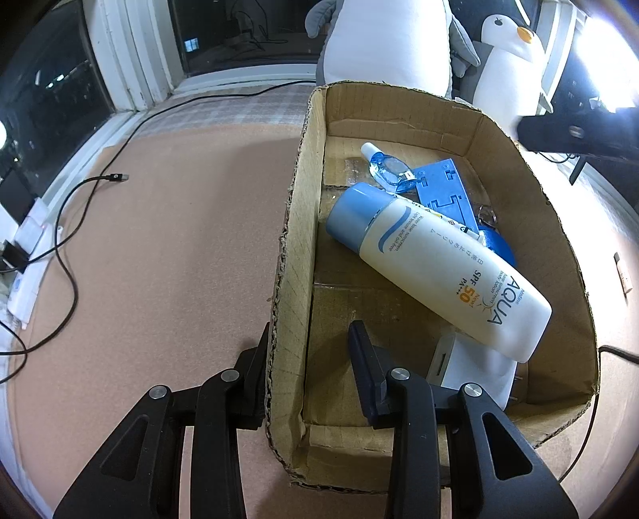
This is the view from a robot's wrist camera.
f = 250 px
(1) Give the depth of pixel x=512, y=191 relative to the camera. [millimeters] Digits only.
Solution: 149
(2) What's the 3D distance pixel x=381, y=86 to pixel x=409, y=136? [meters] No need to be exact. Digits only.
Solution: 0.06
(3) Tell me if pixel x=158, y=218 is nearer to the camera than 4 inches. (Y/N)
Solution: N
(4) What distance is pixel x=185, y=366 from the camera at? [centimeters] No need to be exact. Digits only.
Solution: 13
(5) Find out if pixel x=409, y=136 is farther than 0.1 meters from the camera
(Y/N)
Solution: Y
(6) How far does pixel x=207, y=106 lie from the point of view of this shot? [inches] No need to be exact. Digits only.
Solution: 12
